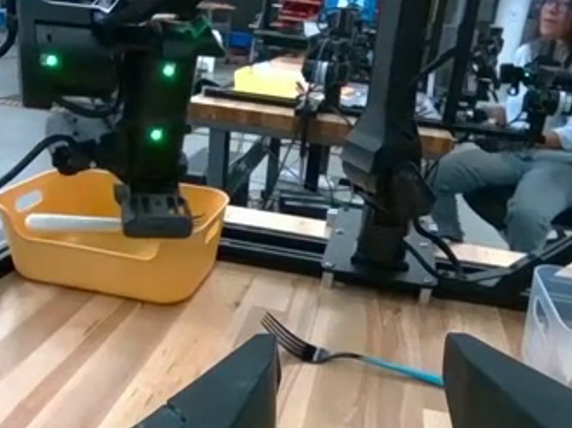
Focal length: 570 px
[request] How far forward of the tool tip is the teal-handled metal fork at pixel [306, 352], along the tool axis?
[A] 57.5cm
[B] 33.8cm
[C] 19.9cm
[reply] B
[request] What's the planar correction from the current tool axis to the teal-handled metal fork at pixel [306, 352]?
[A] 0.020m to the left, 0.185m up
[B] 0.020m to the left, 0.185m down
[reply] B
